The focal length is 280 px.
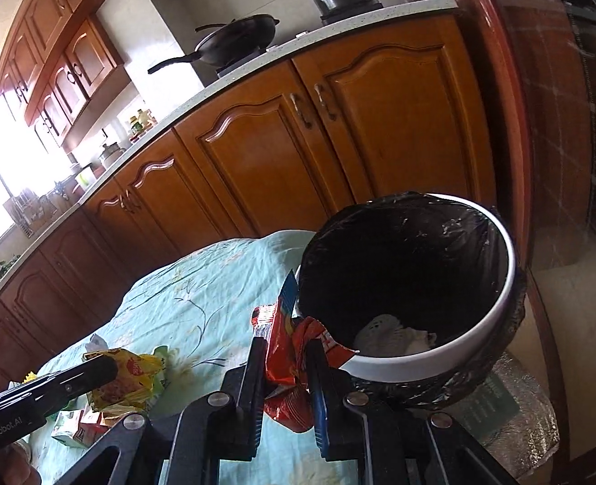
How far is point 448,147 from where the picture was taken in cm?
66.8

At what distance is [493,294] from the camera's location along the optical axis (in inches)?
8.78

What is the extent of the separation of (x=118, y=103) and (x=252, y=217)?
1368 millimetres

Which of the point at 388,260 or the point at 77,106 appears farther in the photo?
the point at 77,106

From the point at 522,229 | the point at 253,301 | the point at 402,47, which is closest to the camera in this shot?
the point at 253,301

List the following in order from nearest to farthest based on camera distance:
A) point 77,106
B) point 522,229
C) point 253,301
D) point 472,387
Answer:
point 472,387, point 253,301, point 522,229, point 77,106

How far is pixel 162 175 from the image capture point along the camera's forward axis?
0.979 meters

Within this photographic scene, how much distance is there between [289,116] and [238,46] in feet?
1.305

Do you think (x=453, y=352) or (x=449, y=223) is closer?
(x=453, y=352)

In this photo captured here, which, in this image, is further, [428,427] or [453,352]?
[453,352]

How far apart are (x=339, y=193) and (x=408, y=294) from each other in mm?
566

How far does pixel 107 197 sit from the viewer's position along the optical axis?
3.721ft

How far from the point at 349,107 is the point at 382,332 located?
1.963 feet

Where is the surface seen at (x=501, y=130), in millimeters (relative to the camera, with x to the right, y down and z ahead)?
(588, -343, 603)

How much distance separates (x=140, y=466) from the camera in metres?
0.043

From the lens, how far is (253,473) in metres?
0.146

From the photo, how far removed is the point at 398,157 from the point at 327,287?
23.24 inches

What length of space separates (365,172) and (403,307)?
0.540m

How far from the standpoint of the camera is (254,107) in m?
0.741

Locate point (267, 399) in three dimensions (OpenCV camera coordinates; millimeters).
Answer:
(-11, 61, 96)

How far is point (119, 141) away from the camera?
153.0cm

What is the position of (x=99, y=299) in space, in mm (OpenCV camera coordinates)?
(-1108, 289, 1252)

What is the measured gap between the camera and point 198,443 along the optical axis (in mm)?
52
